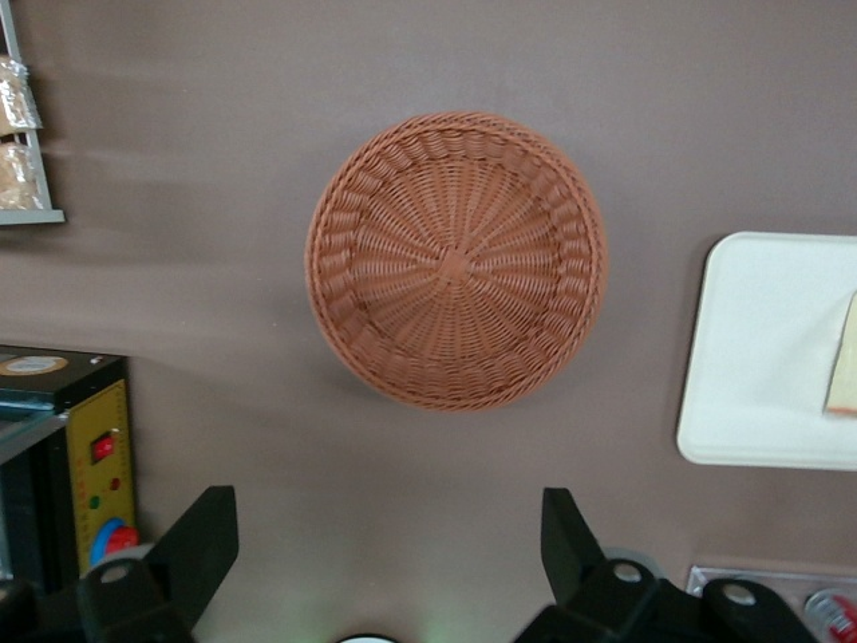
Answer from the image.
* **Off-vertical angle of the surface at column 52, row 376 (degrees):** 2
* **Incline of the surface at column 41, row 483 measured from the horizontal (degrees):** 42
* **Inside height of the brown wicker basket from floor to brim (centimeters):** 4.9
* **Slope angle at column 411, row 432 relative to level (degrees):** 0
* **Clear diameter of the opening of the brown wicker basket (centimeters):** 27.3
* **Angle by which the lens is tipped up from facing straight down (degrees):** 13
